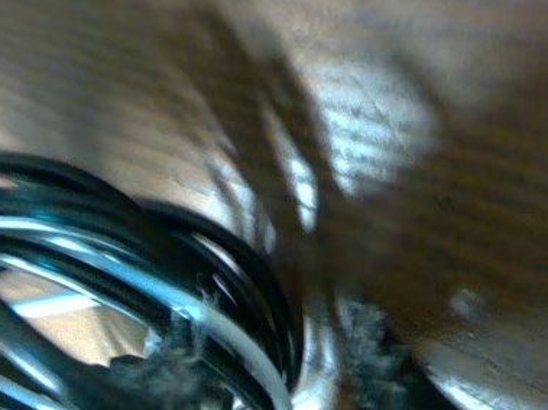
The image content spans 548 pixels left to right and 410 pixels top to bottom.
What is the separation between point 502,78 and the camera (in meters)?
0.071

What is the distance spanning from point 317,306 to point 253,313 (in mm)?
14

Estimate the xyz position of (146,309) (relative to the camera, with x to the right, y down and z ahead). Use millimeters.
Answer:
(-25, 21, 93)

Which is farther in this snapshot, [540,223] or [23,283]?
[23,283]

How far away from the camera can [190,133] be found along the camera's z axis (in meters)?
0.102

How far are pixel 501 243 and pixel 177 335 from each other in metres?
0.061

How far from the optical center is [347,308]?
9.7 cm

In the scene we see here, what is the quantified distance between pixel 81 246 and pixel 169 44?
0.149ft

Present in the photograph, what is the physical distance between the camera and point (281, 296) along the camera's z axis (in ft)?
0.339

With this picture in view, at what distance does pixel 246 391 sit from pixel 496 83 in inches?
2.85

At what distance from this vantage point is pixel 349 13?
0.079 metres

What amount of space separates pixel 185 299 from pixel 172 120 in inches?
1.55

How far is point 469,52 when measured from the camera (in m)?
0.072

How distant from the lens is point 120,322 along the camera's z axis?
0.441 feet

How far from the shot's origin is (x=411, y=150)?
0.081 m

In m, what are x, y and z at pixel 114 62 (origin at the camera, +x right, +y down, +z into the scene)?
(-0.037, -0.033, 0.107)

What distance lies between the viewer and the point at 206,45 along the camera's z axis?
94 mm

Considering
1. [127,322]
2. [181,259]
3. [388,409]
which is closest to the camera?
[388,409]

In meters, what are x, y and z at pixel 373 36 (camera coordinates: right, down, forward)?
(0.017, -0.028, 0.078)

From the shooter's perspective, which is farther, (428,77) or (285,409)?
(285,409)

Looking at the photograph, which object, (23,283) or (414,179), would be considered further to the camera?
(23,283)

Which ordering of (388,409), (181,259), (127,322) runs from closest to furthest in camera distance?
1. (388,409)
2. (181,259)
3. (127,322)

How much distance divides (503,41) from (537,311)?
4.4 cm
